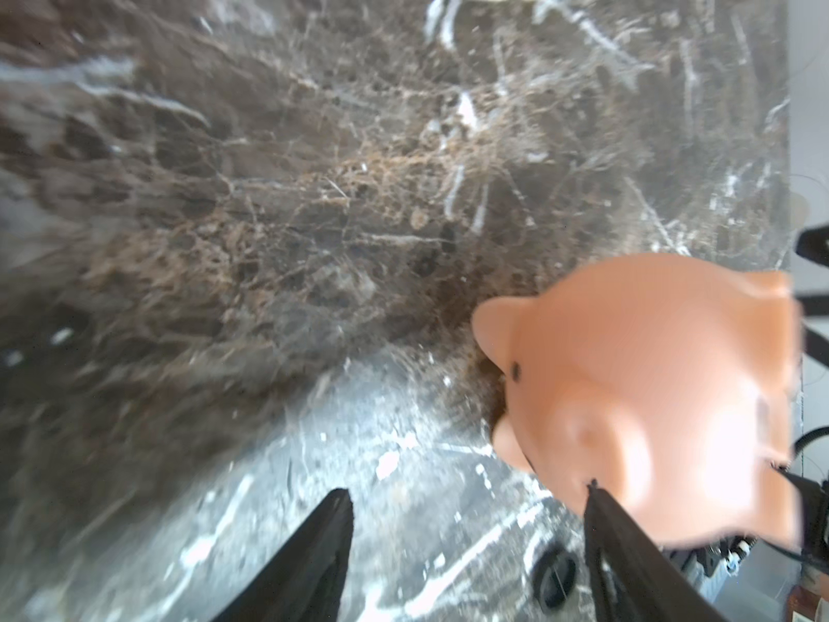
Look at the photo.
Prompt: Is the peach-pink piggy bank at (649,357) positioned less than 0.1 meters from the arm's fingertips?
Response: Yes

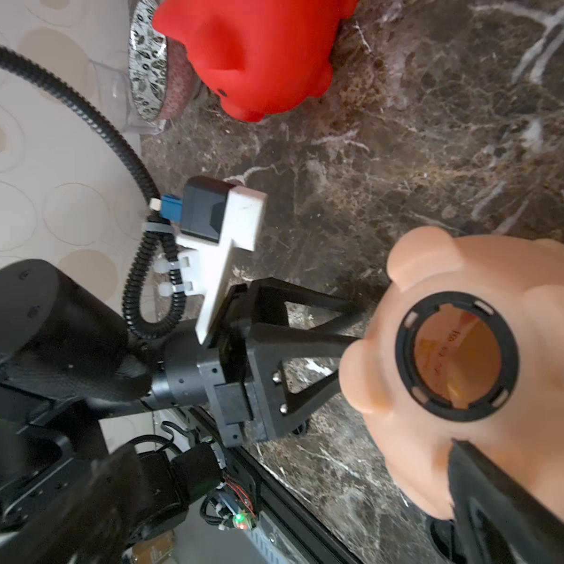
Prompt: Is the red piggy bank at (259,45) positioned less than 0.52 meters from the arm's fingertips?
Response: Yes

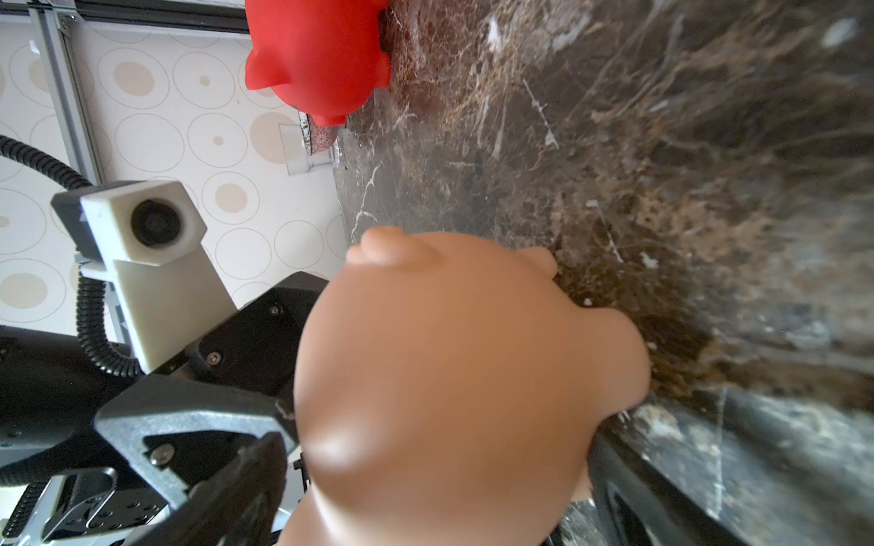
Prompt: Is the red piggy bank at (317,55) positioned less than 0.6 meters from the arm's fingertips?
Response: Yes

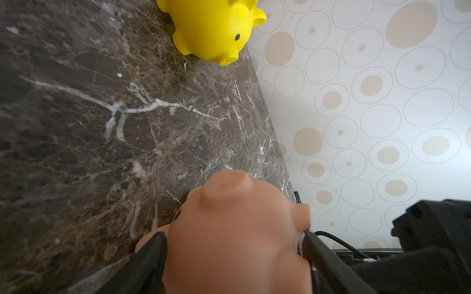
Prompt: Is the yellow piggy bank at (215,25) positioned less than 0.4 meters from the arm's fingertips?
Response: Yes

